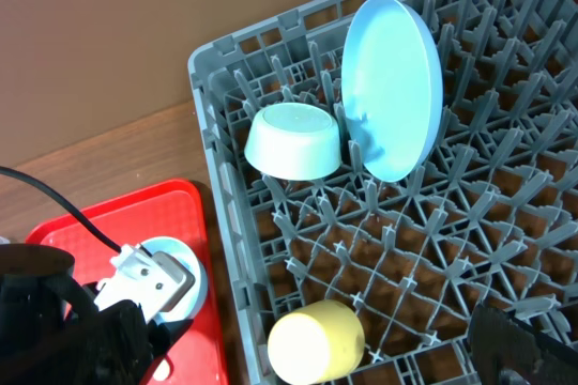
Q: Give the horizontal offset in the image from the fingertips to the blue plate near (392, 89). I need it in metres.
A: Probably 0.092 metres to the right.
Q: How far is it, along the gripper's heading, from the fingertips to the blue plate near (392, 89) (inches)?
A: Approx. 12.4 inches.
